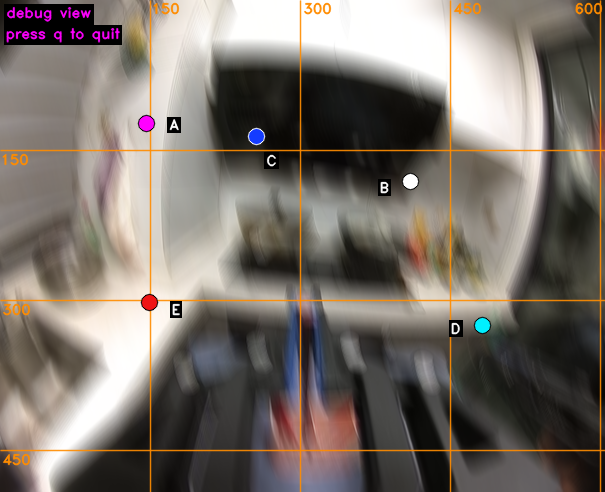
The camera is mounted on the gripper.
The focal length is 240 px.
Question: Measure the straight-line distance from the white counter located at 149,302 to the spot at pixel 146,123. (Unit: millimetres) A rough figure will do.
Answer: 545 mm

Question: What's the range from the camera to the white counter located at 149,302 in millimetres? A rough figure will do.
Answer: 579 mm

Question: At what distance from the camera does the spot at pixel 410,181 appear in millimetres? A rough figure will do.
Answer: 1178 mm

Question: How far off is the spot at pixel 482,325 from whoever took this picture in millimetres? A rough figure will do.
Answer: 790 mm

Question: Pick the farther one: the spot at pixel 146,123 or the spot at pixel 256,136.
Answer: The spot at pixel 256,136

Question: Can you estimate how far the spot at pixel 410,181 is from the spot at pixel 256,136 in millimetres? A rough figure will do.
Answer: 833 mm

